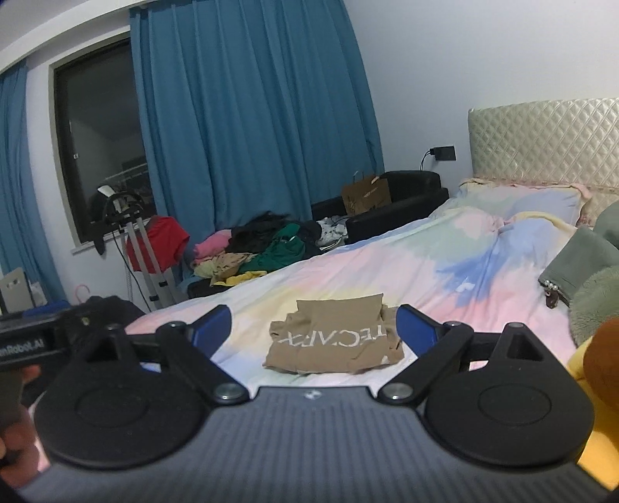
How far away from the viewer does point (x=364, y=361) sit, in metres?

About 0.439 m.

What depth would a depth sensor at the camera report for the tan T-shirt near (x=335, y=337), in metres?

About 0.492 m.

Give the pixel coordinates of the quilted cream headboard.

(x=542, y=139)

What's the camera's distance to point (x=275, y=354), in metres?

About 0.507 m.

